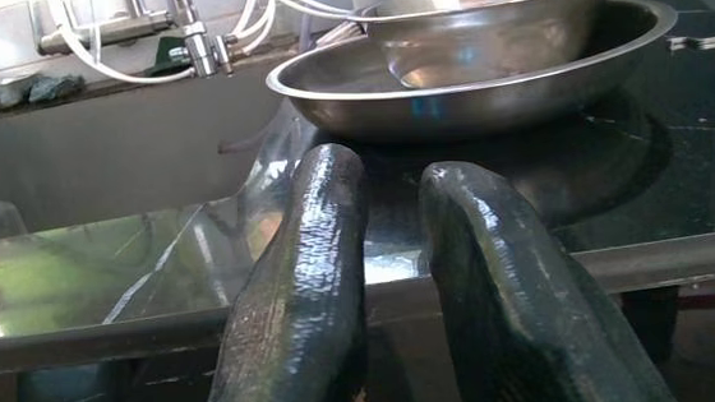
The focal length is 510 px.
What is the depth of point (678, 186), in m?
0.15
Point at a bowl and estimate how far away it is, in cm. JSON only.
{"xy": [457, 35], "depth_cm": 23.4}
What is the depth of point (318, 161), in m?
0.09
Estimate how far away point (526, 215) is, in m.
0.07
